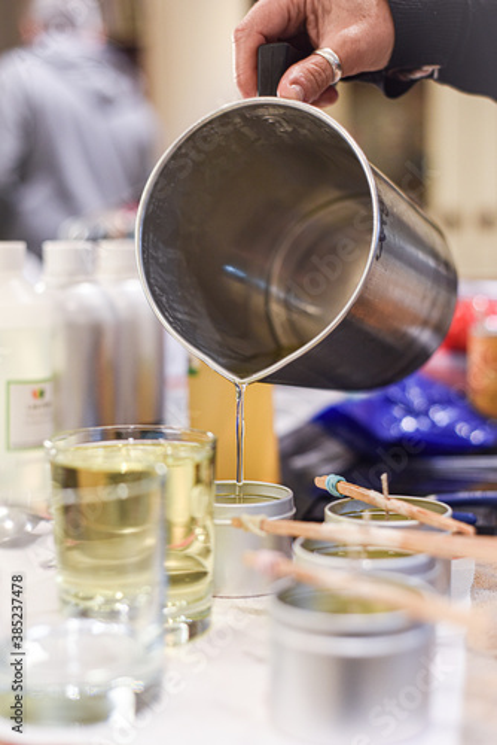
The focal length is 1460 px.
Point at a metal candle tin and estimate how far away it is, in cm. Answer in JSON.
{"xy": [374, 560], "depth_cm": 66.2}
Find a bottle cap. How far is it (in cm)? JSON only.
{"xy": [69, 258], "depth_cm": 100.5}
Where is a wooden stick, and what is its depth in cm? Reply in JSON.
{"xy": [372, 590], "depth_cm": 61.9}
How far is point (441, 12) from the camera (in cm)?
97.6
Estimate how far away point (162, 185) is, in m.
0.860
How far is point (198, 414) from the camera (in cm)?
96.0
